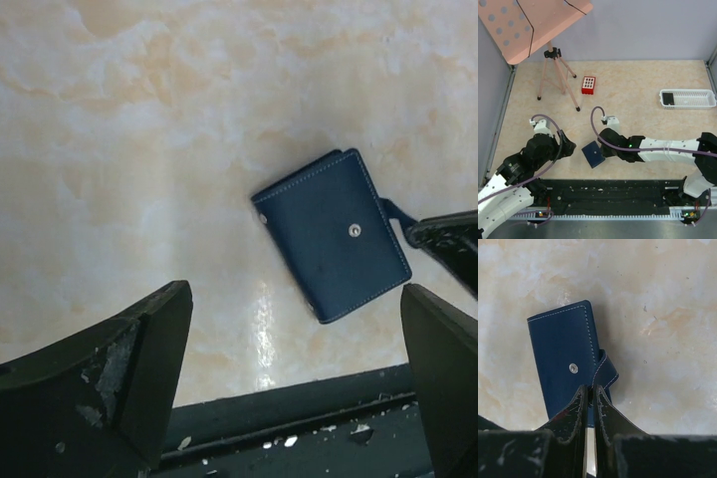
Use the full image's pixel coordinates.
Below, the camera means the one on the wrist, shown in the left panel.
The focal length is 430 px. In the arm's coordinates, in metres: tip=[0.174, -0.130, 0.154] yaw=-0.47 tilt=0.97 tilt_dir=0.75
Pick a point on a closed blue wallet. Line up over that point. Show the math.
Closed blue wallet: at (331, 235)
Spot straight below the gripper: (192, 272)
Gap right in the picture ≈ 0.088 m
Gap up in the picture ≈ 0.025 m
Picture right, in the arm's axes = (cos(yaw), sin(yaw)) = (cos(-0.47), sin(-0.47)) = (0.892, -0.453)
Picture up, in the arm's axes = (-sin(yaw), cos(yaw)) = (0.453, 0.892)
Move = gap right × picture right + gap up × picture up = 0.088 × (0.892, -0.453) + 0.025 × (0.453, 0.892) = (0.090, -0.018) m
New position = tip + move = (0.174, -0.130) + (0.090, -0.018) = (0.264, -0.148) m
Length of the move = √(0.090² + (-0.018)²) = 0.092 m
Lined up already (within 0.02 m)? 0.092 ≥ 0.02, so no
